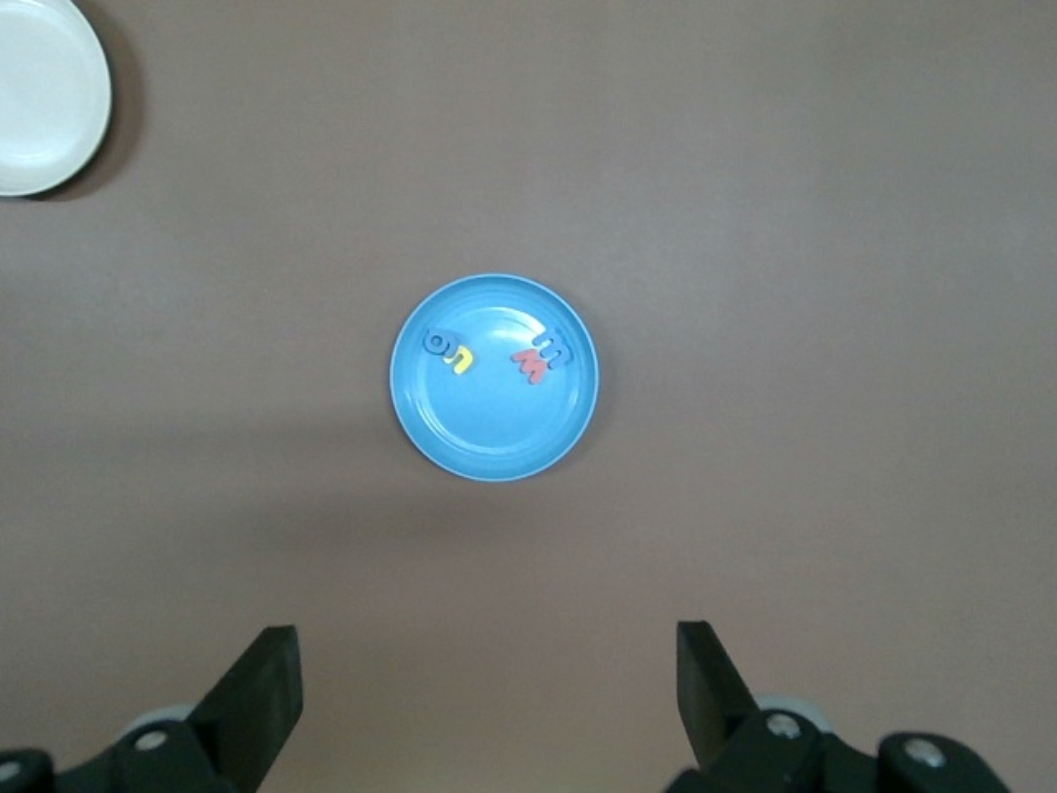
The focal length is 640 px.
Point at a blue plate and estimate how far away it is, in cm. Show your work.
Position in the image: (492, 370)
Edge pixels: (390, 378), (598, 378)
Apparent size = 598 − 390 = 208 px
Actual size ≈ 19.7 cm
Distance from the camera = focal length × actual size ÷ apparent size = 640 × 19.7 ÷ 208 = 60.6 cm
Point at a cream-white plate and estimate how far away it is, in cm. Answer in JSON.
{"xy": [53, 61], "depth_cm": 58.7}
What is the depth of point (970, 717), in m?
0.670
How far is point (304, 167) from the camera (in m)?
0.606
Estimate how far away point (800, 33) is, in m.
0.596
